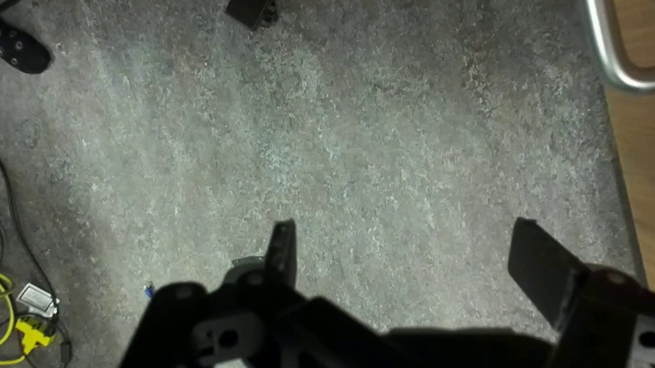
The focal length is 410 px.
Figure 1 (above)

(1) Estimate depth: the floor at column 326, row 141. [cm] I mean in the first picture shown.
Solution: 91.9 centimetres.
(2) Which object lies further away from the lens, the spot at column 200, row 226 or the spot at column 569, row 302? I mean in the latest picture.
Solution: The spot at column 200, row 226.
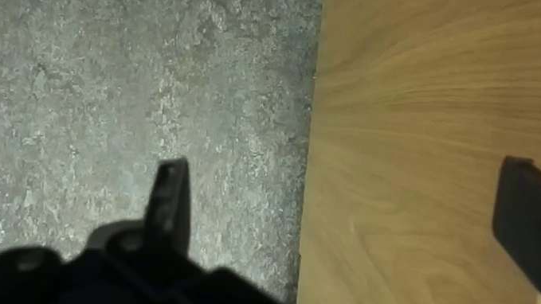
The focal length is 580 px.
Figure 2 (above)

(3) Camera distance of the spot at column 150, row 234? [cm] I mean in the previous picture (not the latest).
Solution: 105.3 centimetres.
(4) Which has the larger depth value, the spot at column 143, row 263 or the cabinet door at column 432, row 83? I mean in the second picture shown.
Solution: The cabinet door at column 432, row 83.
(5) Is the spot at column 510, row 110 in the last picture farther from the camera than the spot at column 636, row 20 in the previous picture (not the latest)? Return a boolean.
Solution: False
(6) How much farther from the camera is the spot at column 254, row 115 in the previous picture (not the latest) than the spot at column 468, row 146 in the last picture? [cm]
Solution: 64.4 centimetres.
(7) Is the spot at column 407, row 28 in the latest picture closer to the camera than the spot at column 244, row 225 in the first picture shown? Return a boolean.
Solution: True
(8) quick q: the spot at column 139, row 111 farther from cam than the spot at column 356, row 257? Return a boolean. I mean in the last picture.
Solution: True
